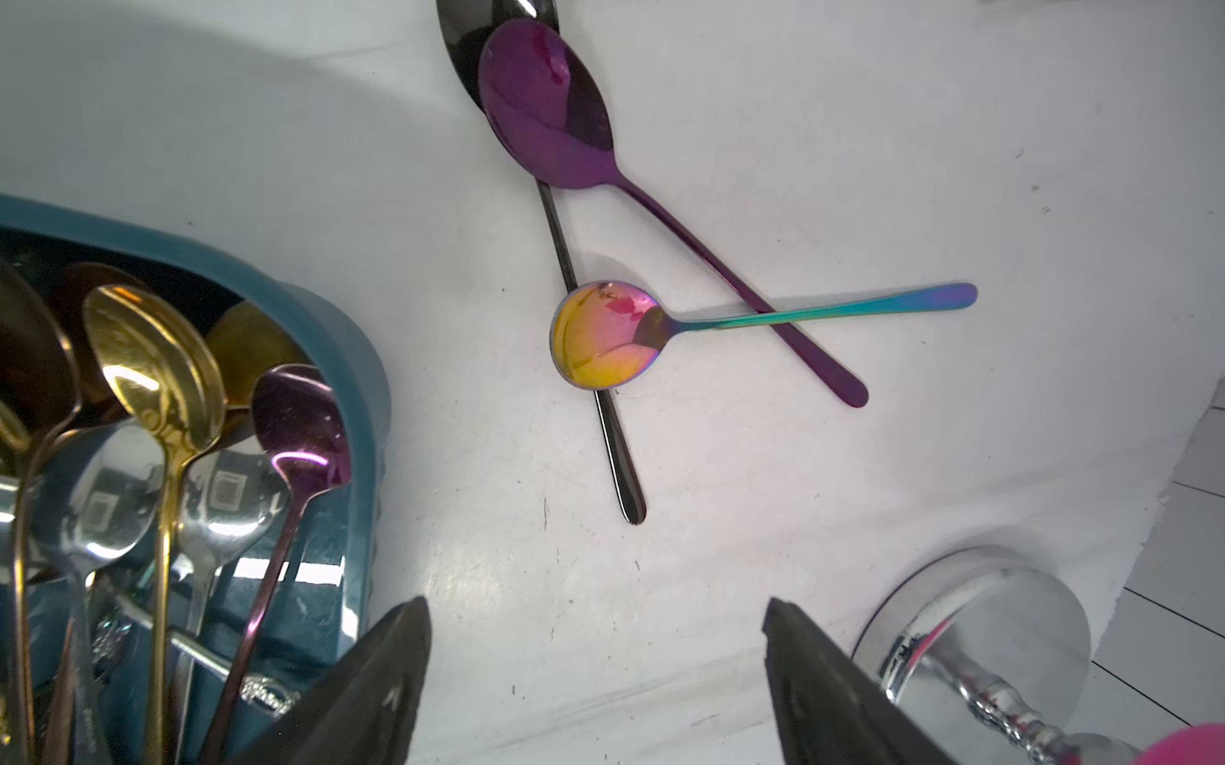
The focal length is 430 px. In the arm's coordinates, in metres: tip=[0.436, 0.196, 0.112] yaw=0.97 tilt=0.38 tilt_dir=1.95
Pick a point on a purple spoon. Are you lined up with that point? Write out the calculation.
Purple spoon: at (542, 102)
Going straight down, the gripper lands at: (551, 472)
Gap right in the picture: about -0.005 m
Gap up in the picture: about 0.128 m
Picture right, in the arm's axes = (cos(yaw), sin(yaw)) = (cos(0.97), sin(0.97)) = (0.565, 0.825)
Picture up, in the arm's axes = (-sin(yaw), cos(yaw)) = (-0.825, 0.565)
Move = gap right * picture right + gap up * picture up = -0.005 * (0.565, 0.825) + 0.128 * (-0.825, 0.565) = (-0.108, 0.068) m
Goal = tip + move = (0.436, 0.196) + (-0.108, 0.068) = (0.328, 0.264) m
Distance to move = sqrt((-0.108)^2 + 0.068^2) = 0.128 m
Lined up (within 0.02 m)? 0.128 >= 0.02, so no
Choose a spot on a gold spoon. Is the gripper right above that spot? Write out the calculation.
Gold spoon: at (159, 364)
Going straight down, the gripper lands at: (551, 472)
Gap right in the picture: about -0.117 m
Gap up in the picture: about 0.050 m
Picture right, in the arm's axes = (cos(yaw), sin(yaw)) = (cos(0.97), sin(0.97)) = (0.565, 0.825)
Picture up, in the arm's axes = (-sin(yaw), cos(yaw)) = (-0.825, 0.565)
Move = gap right * picture right + gap up * picture up = -0.117 * (0.565, 0.825) + 0.050 * (-0.825, 0.565) = (-0.107, -0.068) m
Goal = tip + move = (0.436, 0.196) + (-0.107, -0.068) = (0.329, 0.128) m
Distance to move = sqrt((-0.107)^2 + (-0.068)^2) = 0.127 m
Lined up (within 0.02 m)? 0.127 >= 0.02, so no
